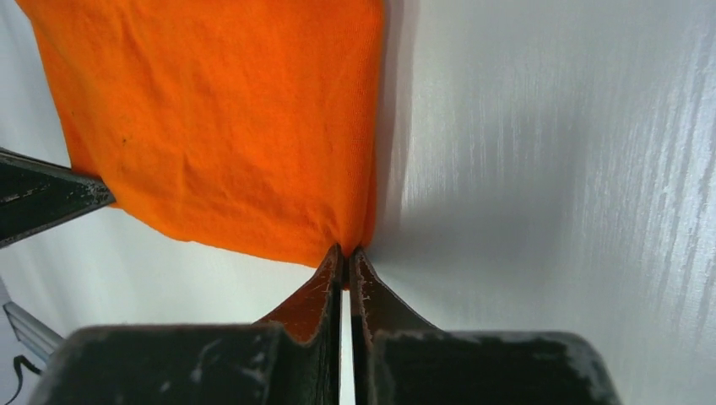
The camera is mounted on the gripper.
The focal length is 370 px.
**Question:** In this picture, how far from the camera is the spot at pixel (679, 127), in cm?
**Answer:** 8.5 centimeters

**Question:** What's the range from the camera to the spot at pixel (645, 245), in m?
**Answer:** 0.096 meters

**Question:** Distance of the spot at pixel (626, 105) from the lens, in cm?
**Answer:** 8.9 centimeters

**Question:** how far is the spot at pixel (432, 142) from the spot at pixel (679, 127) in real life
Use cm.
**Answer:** 6.2 centimeters

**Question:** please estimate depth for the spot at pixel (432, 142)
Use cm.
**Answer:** 11.9 centimeters

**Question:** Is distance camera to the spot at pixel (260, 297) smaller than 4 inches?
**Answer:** no

